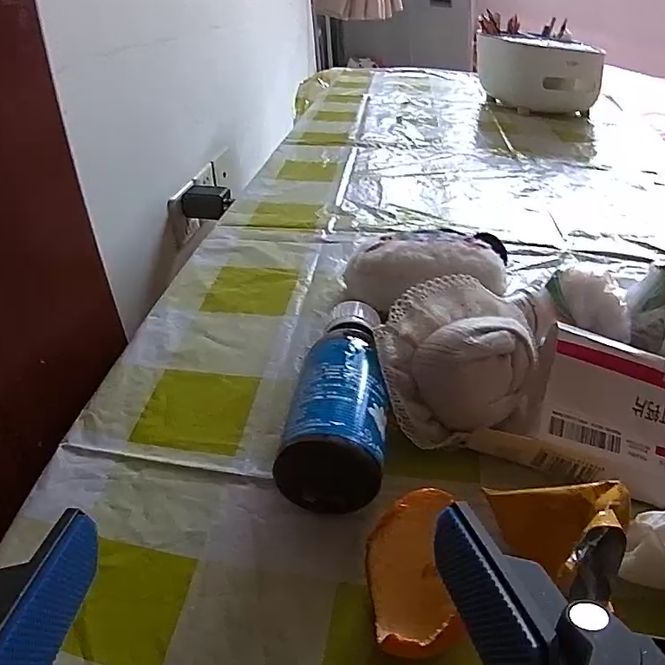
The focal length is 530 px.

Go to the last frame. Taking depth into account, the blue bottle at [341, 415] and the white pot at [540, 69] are sixty-nine centimetres apart.
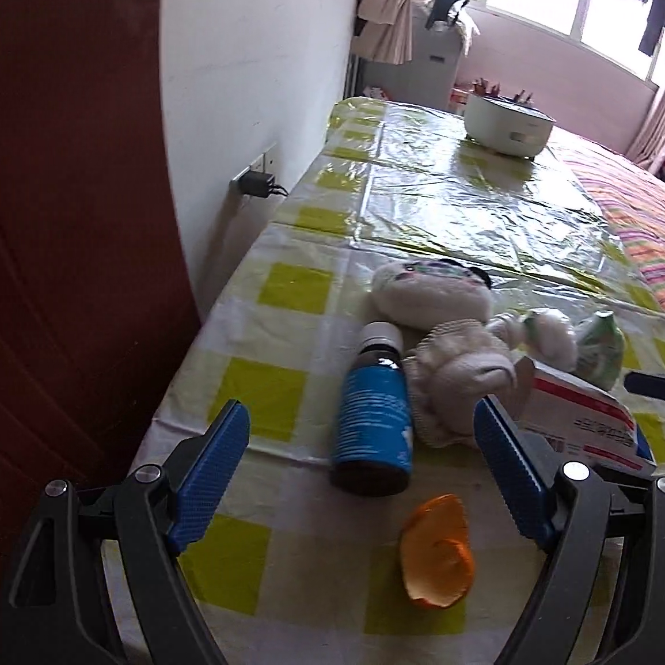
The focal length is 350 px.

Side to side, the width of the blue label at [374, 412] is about four centimetres.
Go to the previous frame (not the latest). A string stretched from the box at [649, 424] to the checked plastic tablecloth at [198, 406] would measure twenty-one centimetres.
